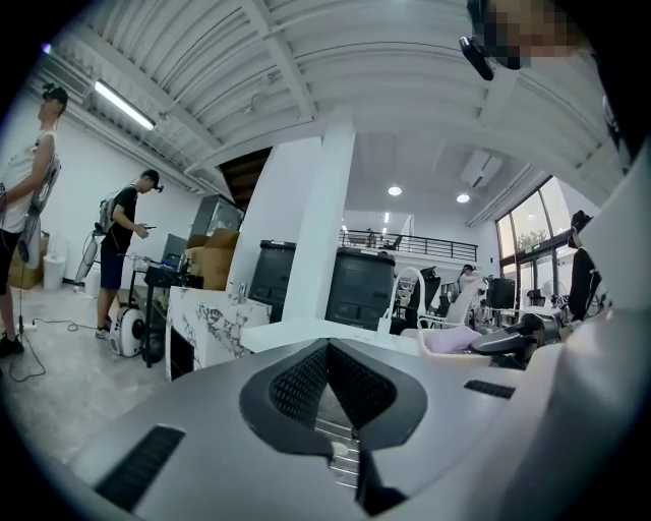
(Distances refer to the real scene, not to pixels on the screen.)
<question>Now find how far pixel (224, 356) is from pixel (282, 332).</question>
<answer>387mm</answer>
<question>Pixel (323, 227) — depth?</question>
<answer>994mm</answer>
<question>How far is pixel (228, 311) from me, looking through this camera?</question>
<answer>640mm</answer>
<question>is pixel (229, 168) further away than 4000mm from cam</question>
<answer>nope</answer>
<question>Distance of pixel (311, 328) relative to pixel (229, 168)?</question>
<answer>3312mm</answer>
<question>From the camera, how far is pixel (224, 356)?</question>
<answer>599mm</answer>
